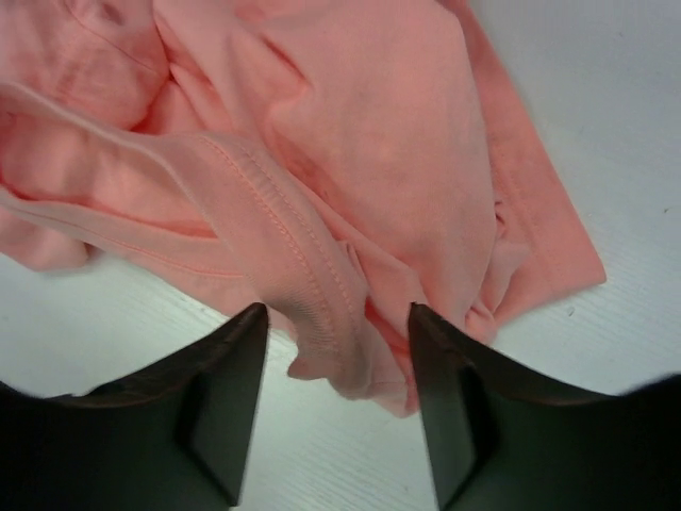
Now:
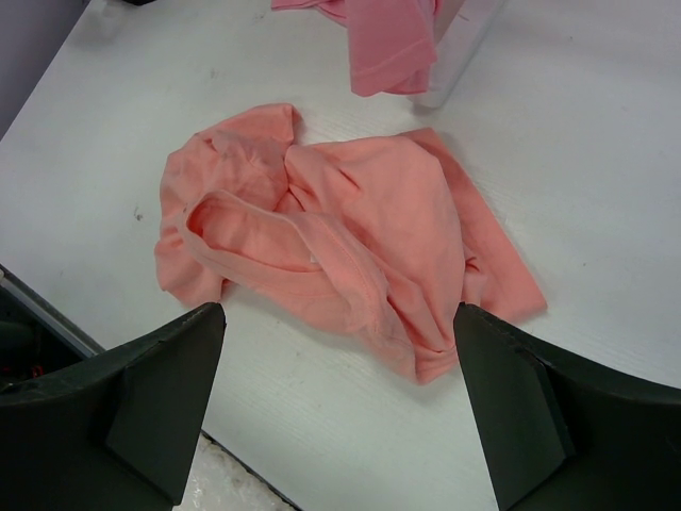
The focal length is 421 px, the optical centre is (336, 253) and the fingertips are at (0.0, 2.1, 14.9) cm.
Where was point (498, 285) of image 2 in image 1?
[531, 246]
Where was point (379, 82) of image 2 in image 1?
out of view
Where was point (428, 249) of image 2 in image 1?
[433, 202]
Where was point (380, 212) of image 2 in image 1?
[345, 128]
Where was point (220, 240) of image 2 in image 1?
[42, 180]
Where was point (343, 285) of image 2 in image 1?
[272, 286]
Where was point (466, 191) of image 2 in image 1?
[491, 78]
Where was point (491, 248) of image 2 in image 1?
[524, 183]
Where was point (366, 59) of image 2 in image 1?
out of view
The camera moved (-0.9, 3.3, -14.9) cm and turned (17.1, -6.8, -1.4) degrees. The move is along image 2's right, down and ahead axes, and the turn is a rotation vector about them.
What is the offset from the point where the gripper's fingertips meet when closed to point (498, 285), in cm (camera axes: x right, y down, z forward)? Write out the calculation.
Same point in image 1: (531, 246)
Lens distortion: small
Corrected for the turn = (531, 246) rotated by (-17.1, 6.8, 1.4) degrees = (605, 385)
Disparity in x = 605 - 498 = 107 px
Pixels from centre = 605 - 336 = 269 px
Depth = (focal length * move right - pixels from centre * move ahead) / disparity = (421 * (-0.9) - 269 * (-14.9)) / 107 = (-378.9 - (-4008.1)) / 107 = 3629.2 / 107 = 33.9 cm
Right of the camera = (x - centre x) * depth / focal length = (498 - 336) * 33.9 / 421 = 13.0 cm
Down from the camera = (y - centre y) * depth / focal length = (285 - 253) * 33.9 / 421 = 2.6 cm
From the fingertips = (right, down, depth) - fingertips = (13.0, 2.6, 33.9) - (0.0, 2.1, 14.9) = (13.0, 0.5, 19.0) cm
Between the fingers? no
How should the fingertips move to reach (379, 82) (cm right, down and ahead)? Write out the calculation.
Same point in image 1: out of view, so can't triangulate
Estimated depth: about 31.6 cm
Right of the camera = (x - centre x) * depth / focal length = (379 - 336) * 31.6 / 421 = 3.2 cm
Down from the camera = (y - centre y) * depth / focal length = (82 - 253) * 31.6 / 421 = -12.8 cm
From the fingertips = (right, down, depth) - fingertips = (3.2, -12.8, 31.6) - (0.0, 2.1, 14.9) = (3.2, -14.9, 16.7) cm
Between the fingers? no
